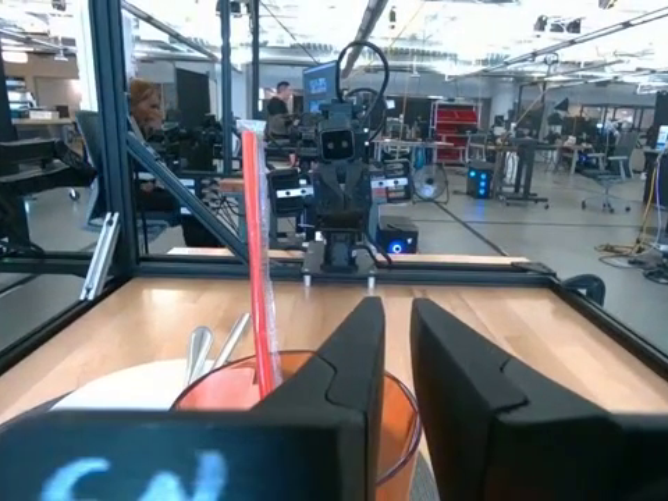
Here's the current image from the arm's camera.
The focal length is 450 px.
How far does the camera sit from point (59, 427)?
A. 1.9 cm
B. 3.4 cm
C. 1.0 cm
B. 3.4 cm

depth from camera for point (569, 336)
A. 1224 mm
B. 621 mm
B. 621 mm

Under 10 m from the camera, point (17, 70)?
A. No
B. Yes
B. Yes

